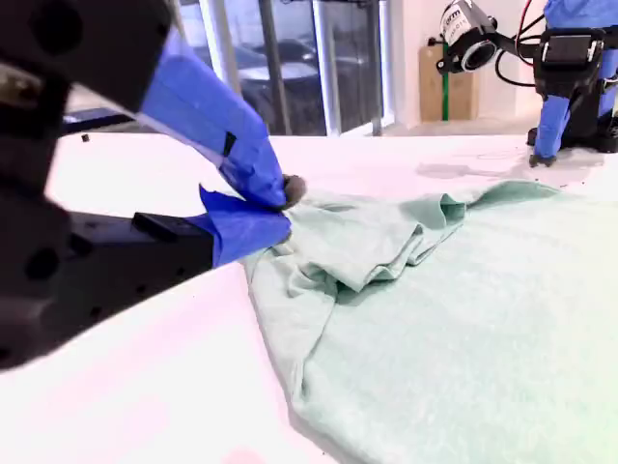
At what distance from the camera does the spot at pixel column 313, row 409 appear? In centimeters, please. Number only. 13.6
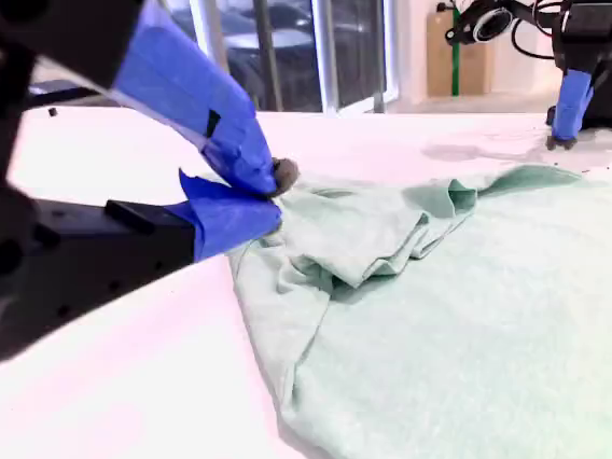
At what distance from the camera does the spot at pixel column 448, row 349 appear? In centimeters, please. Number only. 15.6
